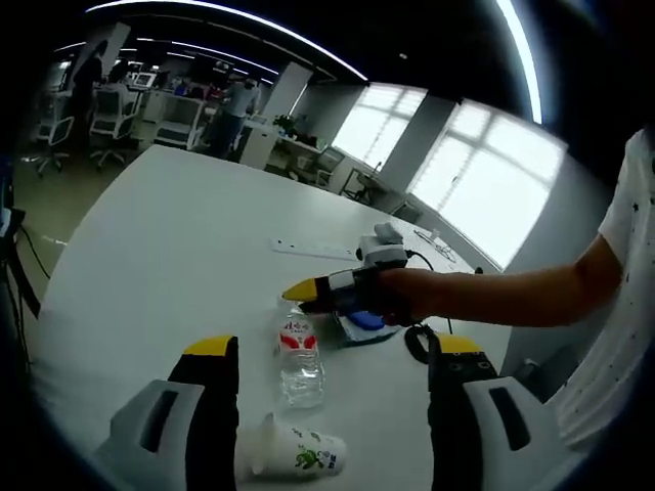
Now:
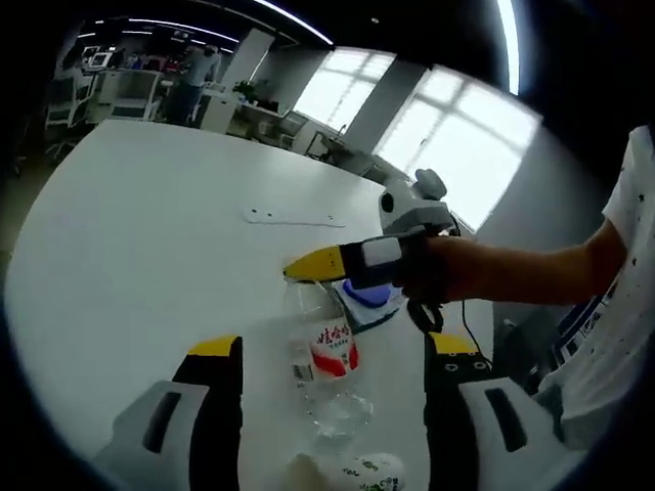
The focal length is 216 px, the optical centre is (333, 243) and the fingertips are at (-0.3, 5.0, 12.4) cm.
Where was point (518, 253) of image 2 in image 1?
[478, 277]
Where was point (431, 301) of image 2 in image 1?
[404, 321]
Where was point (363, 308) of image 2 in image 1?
[358, 328]
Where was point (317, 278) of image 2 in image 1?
[302, 300]
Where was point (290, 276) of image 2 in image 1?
[287, 299]
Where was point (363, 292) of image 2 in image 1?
[362, 315]
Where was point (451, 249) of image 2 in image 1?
[399, 277]
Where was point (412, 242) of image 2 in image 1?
[367, 275]
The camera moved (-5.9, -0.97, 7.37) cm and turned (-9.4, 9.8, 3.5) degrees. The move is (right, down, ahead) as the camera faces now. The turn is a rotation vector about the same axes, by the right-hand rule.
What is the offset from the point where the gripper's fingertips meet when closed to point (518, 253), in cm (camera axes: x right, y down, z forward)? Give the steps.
In image 1: (478, 277)
Lens distortion: too large to triangulate
Estimated depth ≈ 18.9 cm
Right of the camera ≈ 22.3 cm
Down from the camera ≈ 1.2 cm
Offset = (right, down, depth) − fingertips = (22.3, 1.2, 18.9) − (-0.3, 5.0, 12.4) = (22.6, -3.8, 6.5) cm
Would the fingertips close on that exact spot? no
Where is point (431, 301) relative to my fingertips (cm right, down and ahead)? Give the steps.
In image 1: (404, 321)
Lens distortion: small
With the camera's turn undone = (404, 321) rotated by (9.4, -9.8, -3.5) degrees = (366, 278)
Parallax in x = 366 − 431 = -65 px
Pixels from centre = 366 − 333 = 33 px
Depth = (focal length × move right − pixels from centre × move ahead) ÷ parallax = (216 × (-5.9) − 33 × 7.37) ÷ (-65) = (-1274.4 − 243.21) ÷ (-65) = -1517.61 ÷ (-65) = 23.3 cm
Right of the camera ≈ 11.6 cm
Down from the camera ≈ 6.9 cm
Offset = (right, down, depth) − fingertips = (11.6, 6.9, 23.3) − (-0.3, 5.0, 12.4) = (11.9, 1.9, 10.9) cm
Would the fingertips close on that exact spot? no
